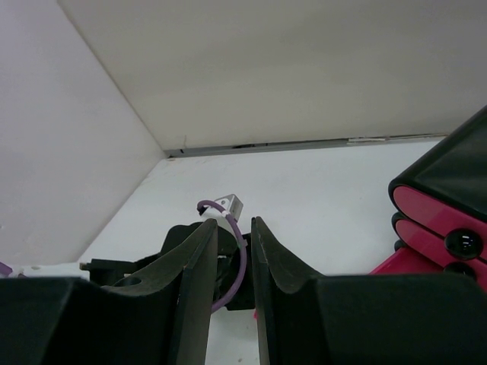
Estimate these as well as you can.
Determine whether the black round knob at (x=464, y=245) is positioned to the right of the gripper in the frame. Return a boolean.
True

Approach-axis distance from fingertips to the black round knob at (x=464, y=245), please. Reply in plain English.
The approach depth from the fingertips to the black round knob at (x=464, y=245) is about 1.9 inches.

